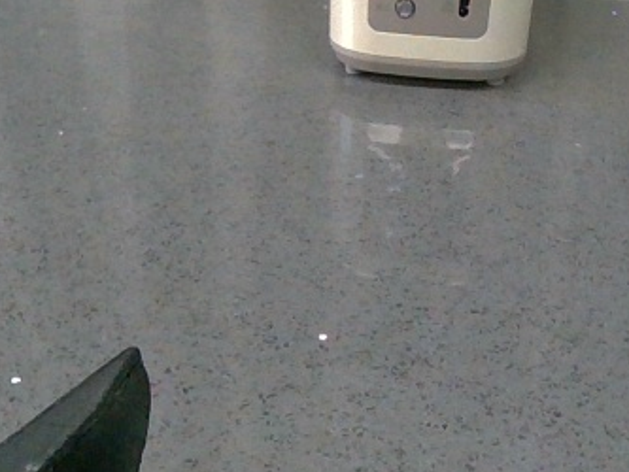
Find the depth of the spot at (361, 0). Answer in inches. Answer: The spot at (361, 0) sits about 20.6 inches away.
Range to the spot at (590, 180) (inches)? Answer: Looks like 17.4 inches.
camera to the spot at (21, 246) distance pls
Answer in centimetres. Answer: 39.4 centimetres.
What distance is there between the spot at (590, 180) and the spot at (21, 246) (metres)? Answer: Looks like 0.320 metres.
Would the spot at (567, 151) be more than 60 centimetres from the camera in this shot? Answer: no
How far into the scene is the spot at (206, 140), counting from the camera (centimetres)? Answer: That's 49.1 centimetres.
